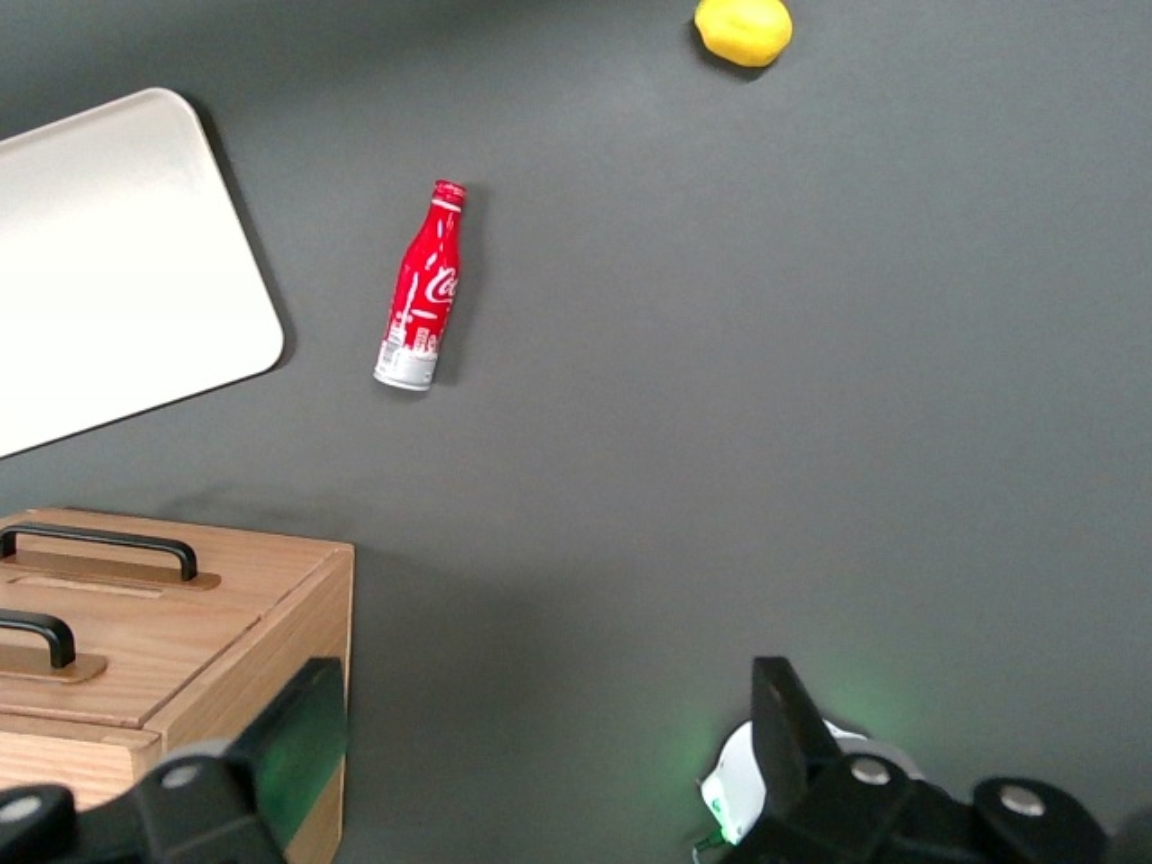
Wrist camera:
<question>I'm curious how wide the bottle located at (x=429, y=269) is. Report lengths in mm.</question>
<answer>50 mm</answer>
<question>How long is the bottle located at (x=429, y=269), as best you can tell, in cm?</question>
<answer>18.7 cm</answer>
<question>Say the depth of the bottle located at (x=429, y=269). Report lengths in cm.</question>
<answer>60.8 cm</answer>
